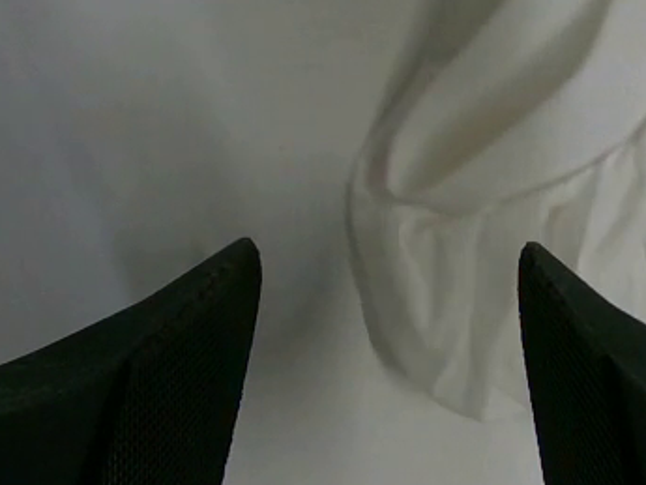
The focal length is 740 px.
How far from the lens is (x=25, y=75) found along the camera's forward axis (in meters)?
0.16

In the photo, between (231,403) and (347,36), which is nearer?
(231,403)

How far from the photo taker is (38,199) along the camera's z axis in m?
0.17

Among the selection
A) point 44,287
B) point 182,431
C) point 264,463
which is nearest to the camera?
point 182,431

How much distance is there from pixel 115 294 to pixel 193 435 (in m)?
0.08

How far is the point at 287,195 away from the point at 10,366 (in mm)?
109

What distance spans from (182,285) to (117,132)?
0.06m

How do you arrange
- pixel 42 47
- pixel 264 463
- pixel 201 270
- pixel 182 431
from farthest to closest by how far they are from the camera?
pixel 264 463 → pixel 42 47 → pixel 201 270 → pixel 182 431

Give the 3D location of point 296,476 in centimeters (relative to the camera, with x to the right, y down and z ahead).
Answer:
(-0.7, 7.2, 23.9)

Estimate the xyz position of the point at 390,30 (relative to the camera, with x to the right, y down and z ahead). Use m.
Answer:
(0.017, -0.055, 0.185)

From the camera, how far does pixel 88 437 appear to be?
0.08 m

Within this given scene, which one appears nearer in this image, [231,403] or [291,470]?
[231,403]

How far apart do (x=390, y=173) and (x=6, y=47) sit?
9.9cm

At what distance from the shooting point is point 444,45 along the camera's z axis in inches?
7.62

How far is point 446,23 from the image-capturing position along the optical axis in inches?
7.50

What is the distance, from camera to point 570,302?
0.349 ft

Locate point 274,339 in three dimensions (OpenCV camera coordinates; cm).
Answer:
(-1.3, 2.7, 21.3)

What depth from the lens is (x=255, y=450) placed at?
0.745 ft

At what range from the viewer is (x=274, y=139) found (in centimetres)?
18.5

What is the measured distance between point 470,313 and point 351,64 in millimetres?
97

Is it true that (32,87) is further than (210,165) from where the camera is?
No

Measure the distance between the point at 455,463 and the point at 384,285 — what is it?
89 mm

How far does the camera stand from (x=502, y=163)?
0.665ft
